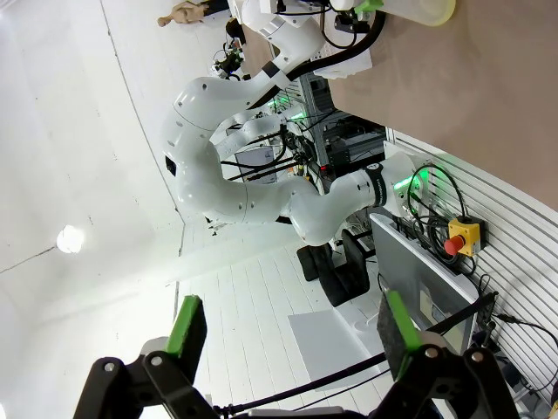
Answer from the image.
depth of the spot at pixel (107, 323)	3.2 m
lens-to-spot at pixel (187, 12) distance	4.0 m
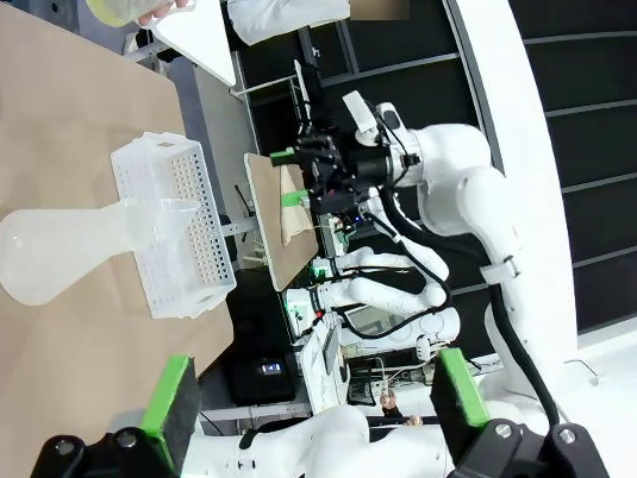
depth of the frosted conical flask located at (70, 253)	0.4 m
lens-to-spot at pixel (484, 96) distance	4.1 m
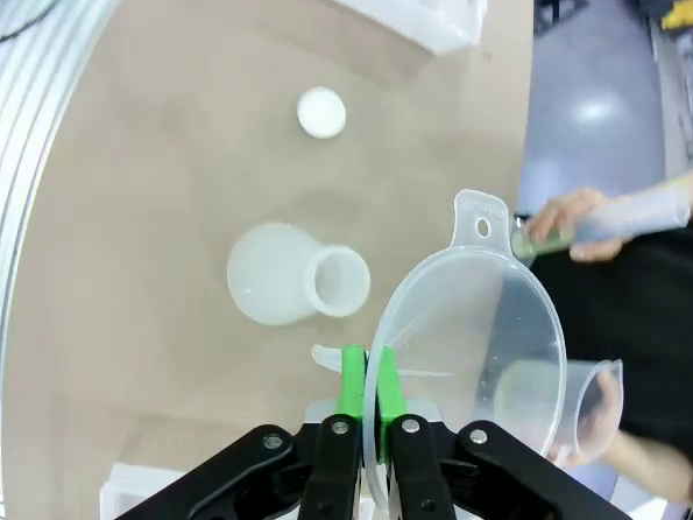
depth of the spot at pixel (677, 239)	0.4 m
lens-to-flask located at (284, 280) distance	0.4 m
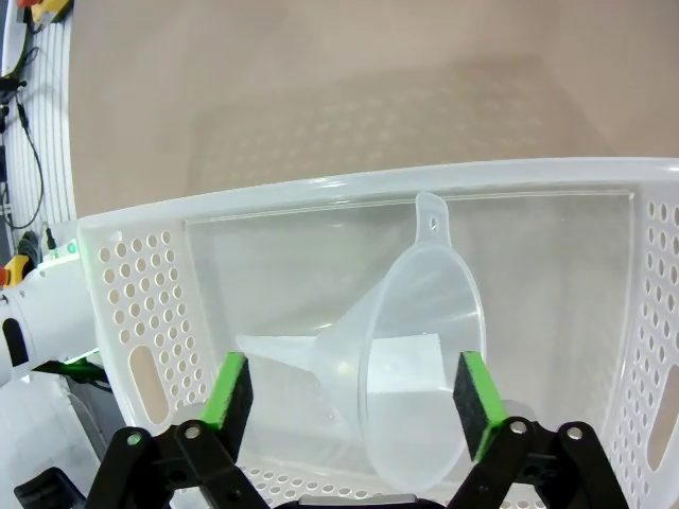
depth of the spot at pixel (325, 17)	0.2 m
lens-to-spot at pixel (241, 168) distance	0.2 m
